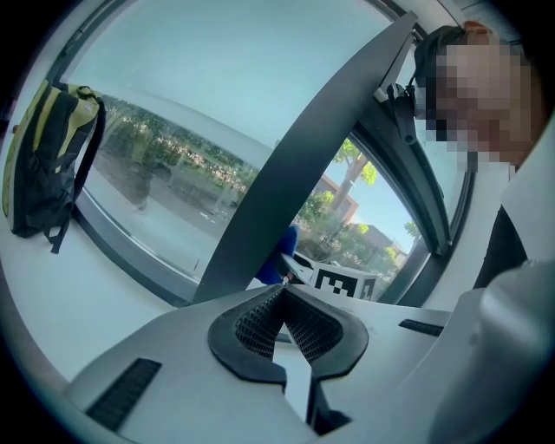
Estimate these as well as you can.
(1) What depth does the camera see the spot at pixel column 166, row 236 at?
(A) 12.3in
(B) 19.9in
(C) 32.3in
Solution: A
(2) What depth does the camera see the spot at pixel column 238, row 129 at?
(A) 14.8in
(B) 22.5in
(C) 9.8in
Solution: C
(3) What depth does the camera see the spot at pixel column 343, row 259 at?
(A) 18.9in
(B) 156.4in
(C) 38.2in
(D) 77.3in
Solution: A
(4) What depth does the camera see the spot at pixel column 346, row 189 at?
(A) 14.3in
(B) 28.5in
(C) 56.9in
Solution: A
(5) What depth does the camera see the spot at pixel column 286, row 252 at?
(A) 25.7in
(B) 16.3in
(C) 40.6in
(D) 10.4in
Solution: D
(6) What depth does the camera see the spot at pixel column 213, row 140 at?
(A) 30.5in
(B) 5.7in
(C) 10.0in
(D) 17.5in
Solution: C
